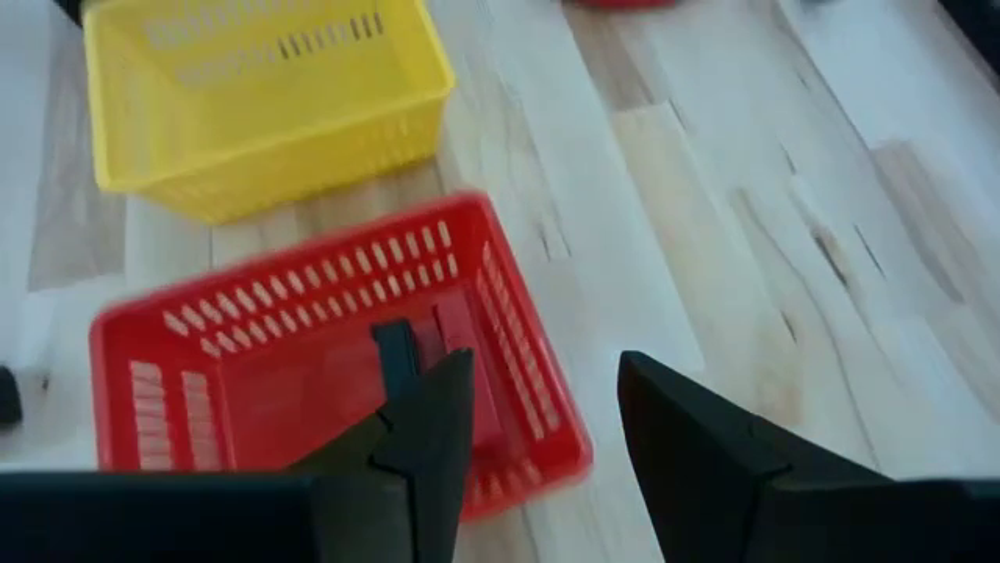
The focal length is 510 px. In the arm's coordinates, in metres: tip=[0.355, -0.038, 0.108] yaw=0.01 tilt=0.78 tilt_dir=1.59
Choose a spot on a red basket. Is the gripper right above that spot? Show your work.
Red basket: pixel (235, 358)
Spot straight below the gripper: (528, 437)
Offset right in the image ≈ -0.133 m
Offset up in the image ≈ 0.035 m
Image right, in the arm's axes = (cos(yaw), sin(yaw)) = (cos(0.01), sin(0.01)) = (1.000, 0.010)
Image up, in the arm's axes = (-sin(yaw), cos(yaw)) = (-0.010, 1.000)
Move = offset right * image right + offset up * image up = -0.133 * (1.000, 0.010) + 0.035 * (-0.010, 1.000) = (-0.133, 0.034) m
New position = tip + move = (0.355, -0.038) + (-0.133, 0.034) = (0.222, -0.004) m
Length of the move = sqrt((-0.133)^2 + 0.034^2) = 0.137 m
Lined up (within 0.02 m)? 0.137 >= 0.02, so no
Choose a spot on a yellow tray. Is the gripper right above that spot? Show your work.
Yellow tray: pixel (269, 99)
Spot straight below the gripper: (528, 437)
Offset right in the image ≈ -0.143 m
Offset up in the image ≈ 0.185 m
Image right, in the arm's axes = (cos(yaw), sin(yaw)) = (cos(0.01), sin(0.01)) = (1.000, 0.010)
Image up, in the arm's axes = (-sin(yaw), cos(yaw)) = (-0.010, 1.000)
Move = offset right * image right + offset up * image up = -0.143 * (1.000, 0.010) + 0.185 * (-0.010, 1.000) = (-0.145, 0.184) m
New position = tip + move = (0.355, -0.038) + (-0.145, 0.184) = (0.210, 0.146) m
Length of the move = sqrt((-0.145)^2 + 0.184^2) = 0.234 m
Lined up (within 0.02 m)? 0.234 >= 0.02, so no
